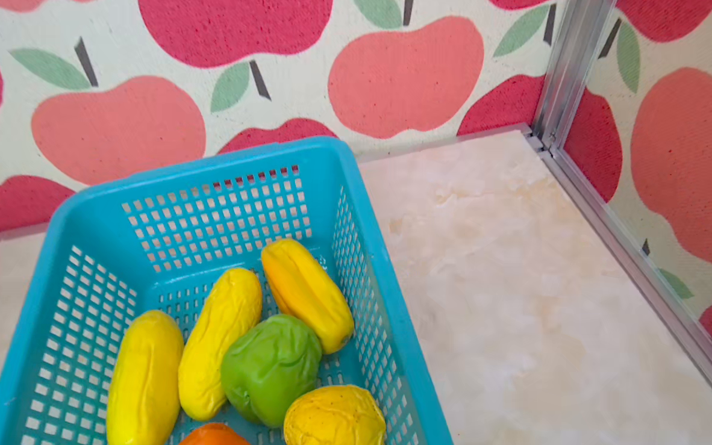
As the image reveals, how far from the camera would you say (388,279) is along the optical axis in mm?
275

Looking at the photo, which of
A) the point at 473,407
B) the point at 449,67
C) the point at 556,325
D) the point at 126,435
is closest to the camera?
the point at 126,435

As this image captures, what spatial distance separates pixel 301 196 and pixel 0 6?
0.329 metres

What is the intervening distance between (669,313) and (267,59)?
1.519 feet

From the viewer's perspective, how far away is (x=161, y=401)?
28.4 centimetres

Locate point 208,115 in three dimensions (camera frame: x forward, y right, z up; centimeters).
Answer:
(48.0, -17.6, 11.7)

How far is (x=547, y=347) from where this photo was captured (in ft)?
1.166

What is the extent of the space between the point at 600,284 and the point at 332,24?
358mm

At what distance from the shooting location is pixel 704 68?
392 millimetres

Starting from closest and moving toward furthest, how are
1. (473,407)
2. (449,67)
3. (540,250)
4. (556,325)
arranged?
1. (473,407)
2. (556,325)
3. (540,250)
4. (449,67)

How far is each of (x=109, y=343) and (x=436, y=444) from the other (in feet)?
0.920

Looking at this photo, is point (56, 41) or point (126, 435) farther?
point (56, 41)

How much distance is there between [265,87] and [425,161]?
0.208m

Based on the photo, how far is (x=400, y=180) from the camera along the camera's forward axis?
1.636 ft

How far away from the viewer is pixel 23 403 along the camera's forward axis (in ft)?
0.752

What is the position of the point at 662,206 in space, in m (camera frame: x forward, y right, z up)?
(0.446, 0.319, 0.013)

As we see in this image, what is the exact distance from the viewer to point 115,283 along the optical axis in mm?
365

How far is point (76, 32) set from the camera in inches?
16.02

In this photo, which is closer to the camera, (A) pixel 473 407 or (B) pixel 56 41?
(A) pixel 473 407

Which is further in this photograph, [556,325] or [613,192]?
[613,192]

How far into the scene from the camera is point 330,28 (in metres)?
0.438

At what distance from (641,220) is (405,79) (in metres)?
0.304

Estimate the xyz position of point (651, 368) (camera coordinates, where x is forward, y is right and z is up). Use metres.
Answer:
(0.340, 0.243, -0.114)
